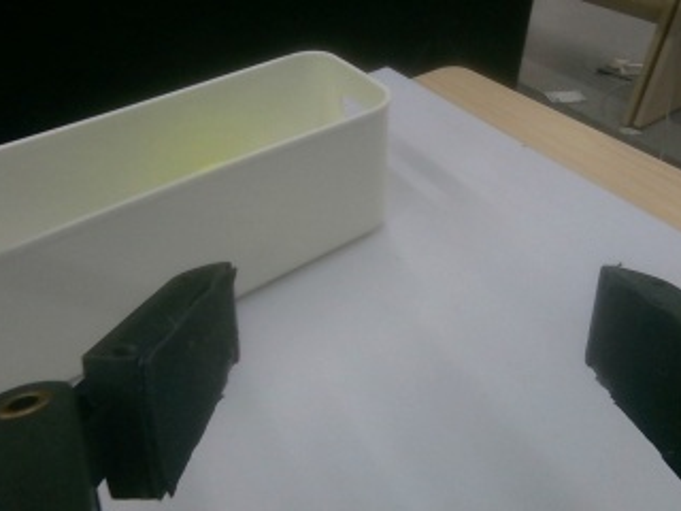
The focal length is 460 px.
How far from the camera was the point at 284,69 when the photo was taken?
0.31 m

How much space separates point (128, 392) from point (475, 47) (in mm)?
1530

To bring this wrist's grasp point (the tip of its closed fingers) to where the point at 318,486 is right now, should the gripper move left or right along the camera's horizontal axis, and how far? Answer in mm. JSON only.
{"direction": "left", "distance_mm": 26}

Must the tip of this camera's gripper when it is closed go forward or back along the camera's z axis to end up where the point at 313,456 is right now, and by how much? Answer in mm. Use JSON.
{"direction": "forward", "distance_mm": 105}

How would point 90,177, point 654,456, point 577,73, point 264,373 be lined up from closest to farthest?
point 654,456
point 264,373
point 90,177
point 577,73

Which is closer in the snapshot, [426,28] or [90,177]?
[90,177]

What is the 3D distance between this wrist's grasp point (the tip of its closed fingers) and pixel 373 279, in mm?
178

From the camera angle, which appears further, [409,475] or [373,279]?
[373,279]

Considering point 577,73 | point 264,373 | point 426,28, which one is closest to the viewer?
point 264,373

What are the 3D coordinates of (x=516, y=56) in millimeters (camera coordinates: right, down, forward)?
(534, -604, 1366)

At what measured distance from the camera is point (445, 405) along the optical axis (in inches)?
8.93

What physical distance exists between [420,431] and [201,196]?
154 mm

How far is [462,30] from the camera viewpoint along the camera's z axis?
1355 mm

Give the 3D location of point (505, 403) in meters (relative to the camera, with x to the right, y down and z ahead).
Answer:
(0.082, 0.074, 0.224)

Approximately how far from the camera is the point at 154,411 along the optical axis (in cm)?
6.6

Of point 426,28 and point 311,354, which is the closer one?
point 311,354

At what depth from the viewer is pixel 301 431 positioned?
22.6 cm

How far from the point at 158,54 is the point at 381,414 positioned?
1.04 m

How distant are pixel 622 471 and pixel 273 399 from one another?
167 mm

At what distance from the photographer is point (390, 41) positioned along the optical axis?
1.32 metres

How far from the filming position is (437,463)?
208 mm

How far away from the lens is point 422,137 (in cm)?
40.0

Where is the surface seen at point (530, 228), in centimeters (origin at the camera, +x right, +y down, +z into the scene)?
(13.1, -1.8, 30.9)

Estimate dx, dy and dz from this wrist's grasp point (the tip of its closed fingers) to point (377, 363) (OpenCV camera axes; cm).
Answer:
(0.4, 4.9, 13.6)

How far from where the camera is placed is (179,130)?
0.963 ft

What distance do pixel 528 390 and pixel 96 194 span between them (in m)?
0.27

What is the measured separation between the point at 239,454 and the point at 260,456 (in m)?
0.01
